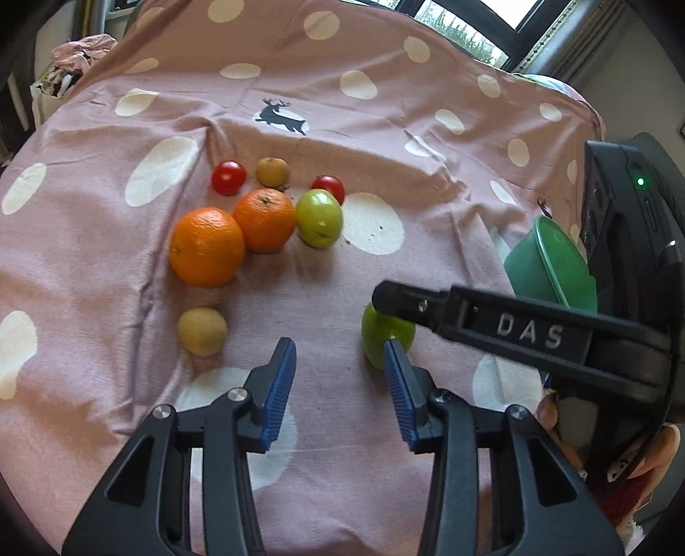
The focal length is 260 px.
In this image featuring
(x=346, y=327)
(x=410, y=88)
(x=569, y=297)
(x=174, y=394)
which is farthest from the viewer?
(x=410, y=88)

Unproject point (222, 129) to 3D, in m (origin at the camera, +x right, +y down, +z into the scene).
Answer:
(-0.100, -0.124, 0.174)

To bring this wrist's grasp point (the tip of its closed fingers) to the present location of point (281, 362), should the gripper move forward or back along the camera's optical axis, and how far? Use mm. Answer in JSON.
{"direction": "back", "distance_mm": 30}

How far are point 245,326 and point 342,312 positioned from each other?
6.3 cm

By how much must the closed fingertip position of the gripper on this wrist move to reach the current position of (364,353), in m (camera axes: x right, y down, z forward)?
(0.014, 0.011, 0.029)

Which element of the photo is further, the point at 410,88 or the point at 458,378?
the point at 410,88

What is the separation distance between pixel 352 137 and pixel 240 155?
14.9 cm

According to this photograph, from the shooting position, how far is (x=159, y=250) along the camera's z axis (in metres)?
0.116

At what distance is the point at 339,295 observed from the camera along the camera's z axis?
0.175 m

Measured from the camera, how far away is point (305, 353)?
0.147m

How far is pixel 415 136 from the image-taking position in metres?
0.327

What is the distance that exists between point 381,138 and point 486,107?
35.3 centimetres

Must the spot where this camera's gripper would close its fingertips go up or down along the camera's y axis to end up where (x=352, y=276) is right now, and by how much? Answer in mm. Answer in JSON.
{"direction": "up", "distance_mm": 37}

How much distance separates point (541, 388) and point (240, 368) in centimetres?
22.1

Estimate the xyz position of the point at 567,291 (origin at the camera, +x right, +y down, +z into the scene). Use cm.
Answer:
(31.8, 1.6, 27.2)

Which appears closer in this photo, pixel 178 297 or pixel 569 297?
pixel 178 297

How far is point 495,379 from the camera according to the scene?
0.173 meters

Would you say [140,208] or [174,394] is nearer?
[174,394]

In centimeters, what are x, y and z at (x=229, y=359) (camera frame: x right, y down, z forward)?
(-6.1, 4.3, 12.8)

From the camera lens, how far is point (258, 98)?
0.867ft

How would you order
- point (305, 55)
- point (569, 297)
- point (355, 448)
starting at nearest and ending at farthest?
point (355, 448) → point (569, 297) → point (305, 55)

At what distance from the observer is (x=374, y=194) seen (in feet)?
0.794

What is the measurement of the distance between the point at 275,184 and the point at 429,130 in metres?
0.313

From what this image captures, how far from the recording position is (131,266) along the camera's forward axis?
4.01 inches

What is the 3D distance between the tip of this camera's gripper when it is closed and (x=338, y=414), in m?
0.041

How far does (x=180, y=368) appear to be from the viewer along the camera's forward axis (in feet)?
0.368

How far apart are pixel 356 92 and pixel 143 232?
0.374m
